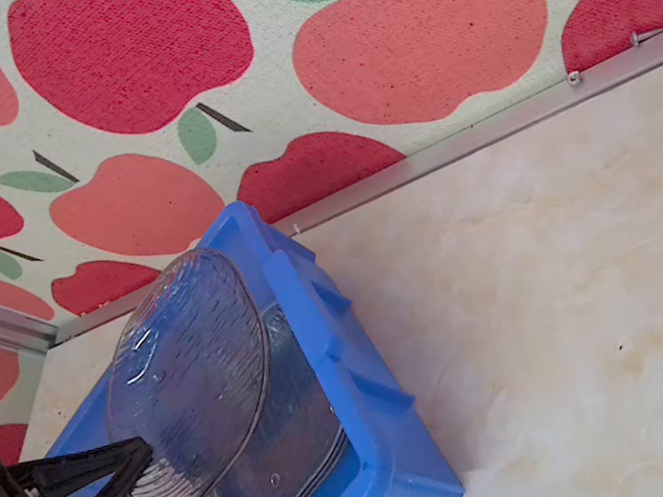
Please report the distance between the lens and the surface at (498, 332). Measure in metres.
Around 0.390 m
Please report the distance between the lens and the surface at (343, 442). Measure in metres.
Around 0.409 m
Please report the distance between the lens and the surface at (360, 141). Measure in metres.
Around 0.534 m
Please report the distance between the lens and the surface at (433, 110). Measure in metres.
Around 0.493 m
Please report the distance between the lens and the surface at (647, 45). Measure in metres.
Around 0.403 m
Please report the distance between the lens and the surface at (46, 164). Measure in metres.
Around 0.607 m
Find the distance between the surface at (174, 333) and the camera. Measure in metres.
Around 0.497 m
